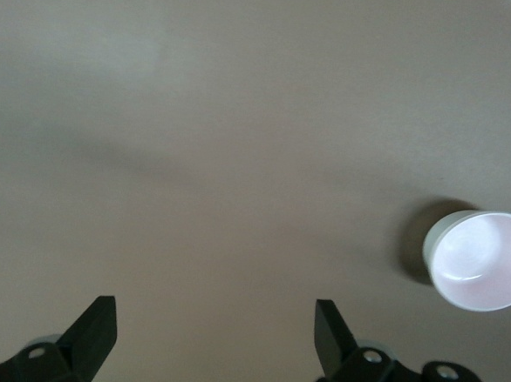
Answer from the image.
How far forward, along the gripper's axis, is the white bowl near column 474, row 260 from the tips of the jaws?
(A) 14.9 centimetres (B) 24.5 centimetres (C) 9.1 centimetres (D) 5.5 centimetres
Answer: B
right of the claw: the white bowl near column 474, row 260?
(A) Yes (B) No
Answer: A
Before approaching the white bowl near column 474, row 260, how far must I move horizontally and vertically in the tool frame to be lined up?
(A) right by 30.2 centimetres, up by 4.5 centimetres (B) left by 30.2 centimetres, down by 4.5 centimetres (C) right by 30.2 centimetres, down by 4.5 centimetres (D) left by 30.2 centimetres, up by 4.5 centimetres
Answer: C
